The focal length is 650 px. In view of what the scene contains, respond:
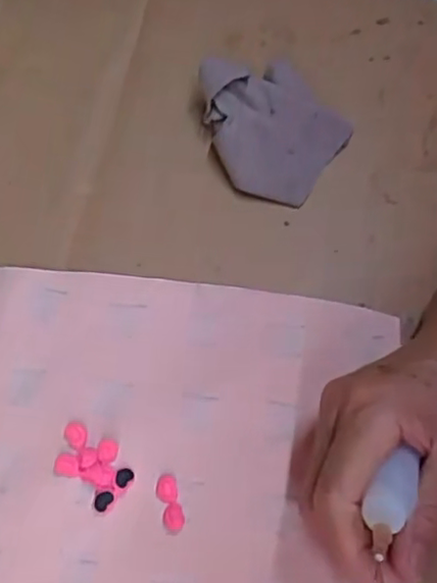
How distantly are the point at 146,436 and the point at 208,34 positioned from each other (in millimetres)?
277

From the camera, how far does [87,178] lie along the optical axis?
1.312 ft

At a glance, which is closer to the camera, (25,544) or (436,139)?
(25,544)

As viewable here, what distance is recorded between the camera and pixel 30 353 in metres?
0.340

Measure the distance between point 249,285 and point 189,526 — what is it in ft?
0.426

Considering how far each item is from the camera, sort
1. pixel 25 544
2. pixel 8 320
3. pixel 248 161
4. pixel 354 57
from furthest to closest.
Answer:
pixel 354 57 → pixel 248 161 → pixel 8 320 → pixel 25 544

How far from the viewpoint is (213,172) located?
39.2 centimetres

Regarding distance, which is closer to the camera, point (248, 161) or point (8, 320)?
point (8, 320)

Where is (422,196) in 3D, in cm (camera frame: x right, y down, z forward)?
(12.4, -5.9, 39.9)

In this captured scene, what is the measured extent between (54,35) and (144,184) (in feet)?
0.460

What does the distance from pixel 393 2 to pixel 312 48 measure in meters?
0.083

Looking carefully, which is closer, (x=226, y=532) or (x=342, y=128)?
(x=226, y=532)

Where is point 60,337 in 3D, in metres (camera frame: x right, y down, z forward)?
(-0.084, 0.025, 0.345)

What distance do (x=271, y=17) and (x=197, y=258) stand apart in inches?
7.84

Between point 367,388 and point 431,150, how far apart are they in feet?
0.677

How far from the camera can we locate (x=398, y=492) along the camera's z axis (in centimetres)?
26.1

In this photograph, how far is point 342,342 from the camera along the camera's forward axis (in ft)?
1.179

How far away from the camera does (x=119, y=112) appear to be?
424 mm

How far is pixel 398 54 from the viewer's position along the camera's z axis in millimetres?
448

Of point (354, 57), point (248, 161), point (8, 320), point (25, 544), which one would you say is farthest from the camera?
point (354, 57)

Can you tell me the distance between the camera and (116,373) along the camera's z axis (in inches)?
13.30

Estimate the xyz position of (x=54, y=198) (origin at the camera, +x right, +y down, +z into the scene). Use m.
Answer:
(-0.099, -0.056, 0.386)

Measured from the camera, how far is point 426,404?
0.897 ft
